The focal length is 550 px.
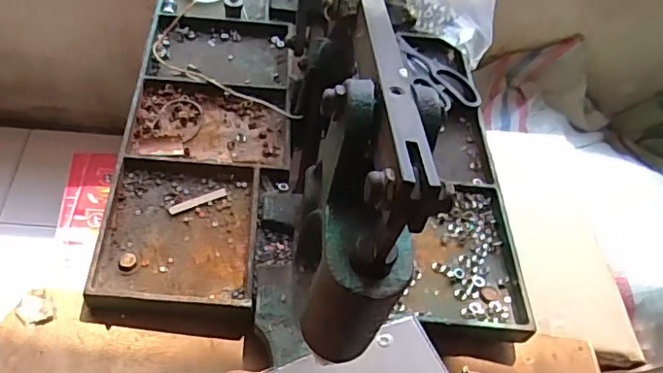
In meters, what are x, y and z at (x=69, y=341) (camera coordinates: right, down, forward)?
(-0.203, 0.120, 0.391)

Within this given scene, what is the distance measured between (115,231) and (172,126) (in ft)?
0.45

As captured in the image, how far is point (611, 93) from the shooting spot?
1543 mm

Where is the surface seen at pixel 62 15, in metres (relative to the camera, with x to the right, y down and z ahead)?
(-0.656, -0.419, 1.281)

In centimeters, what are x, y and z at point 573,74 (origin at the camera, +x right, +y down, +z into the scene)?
(53.1, -24.8, 135.9)

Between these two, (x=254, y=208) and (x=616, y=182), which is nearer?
(x=254, y=208)

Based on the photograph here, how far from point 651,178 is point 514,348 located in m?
0.97

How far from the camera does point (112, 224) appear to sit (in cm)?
44.9

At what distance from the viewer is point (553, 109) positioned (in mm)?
1378

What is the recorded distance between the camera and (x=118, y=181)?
0.47 metres

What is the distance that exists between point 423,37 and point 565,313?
388 millimetres

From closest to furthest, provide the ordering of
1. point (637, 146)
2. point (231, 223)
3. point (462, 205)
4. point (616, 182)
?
point (231, 223)
point (462, 205)
point (616, 182)
point (637, 146)

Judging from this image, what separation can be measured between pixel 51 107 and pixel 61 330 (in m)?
1.30

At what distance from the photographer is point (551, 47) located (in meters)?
1.38

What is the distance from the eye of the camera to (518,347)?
1.568 ft

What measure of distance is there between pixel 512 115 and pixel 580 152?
160mm

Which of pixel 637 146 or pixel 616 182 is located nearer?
pixel 616 182

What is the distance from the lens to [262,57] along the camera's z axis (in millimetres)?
631

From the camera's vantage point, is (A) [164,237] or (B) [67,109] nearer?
(A) [164,237]

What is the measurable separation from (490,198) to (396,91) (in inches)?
12.45

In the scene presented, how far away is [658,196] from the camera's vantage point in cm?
122.6

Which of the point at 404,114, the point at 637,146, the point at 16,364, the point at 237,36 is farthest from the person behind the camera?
the point at 637,146

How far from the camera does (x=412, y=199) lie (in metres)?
0.20
